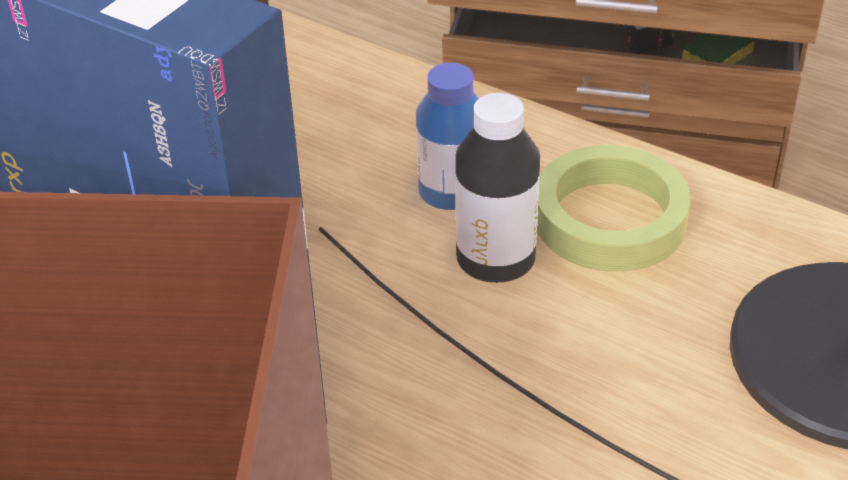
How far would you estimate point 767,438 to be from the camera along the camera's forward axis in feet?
2.505

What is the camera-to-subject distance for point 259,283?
0.623 meters

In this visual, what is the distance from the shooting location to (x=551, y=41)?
7.474ft

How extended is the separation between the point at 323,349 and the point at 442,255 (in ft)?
0.367

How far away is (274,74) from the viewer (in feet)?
1.969

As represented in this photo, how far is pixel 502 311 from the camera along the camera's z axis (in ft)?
2.767

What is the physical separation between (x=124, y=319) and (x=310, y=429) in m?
0.105

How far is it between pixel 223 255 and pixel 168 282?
3.4 centimetres

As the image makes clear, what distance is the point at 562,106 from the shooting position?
2288 mm

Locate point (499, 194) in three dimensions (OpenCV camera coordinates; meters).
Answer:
(0.046, -0.028, 0.812)

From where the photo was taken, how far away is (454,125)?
0.870 metres

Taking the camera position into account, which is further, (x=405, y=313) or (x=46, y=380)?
(x=405, y=313)

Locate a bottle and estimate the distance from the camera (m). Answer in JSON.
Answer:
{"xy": [443, 131], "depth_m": 0.872}

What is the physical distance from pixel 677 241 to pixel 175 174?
384 mm

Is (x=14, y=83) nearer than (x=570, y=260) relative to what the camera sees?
Yes

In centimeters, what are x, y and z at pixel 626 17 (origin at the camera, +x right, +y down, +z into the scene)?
(29.1, -32.0, 191.3)

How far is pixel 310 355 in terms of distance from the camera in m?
0.631
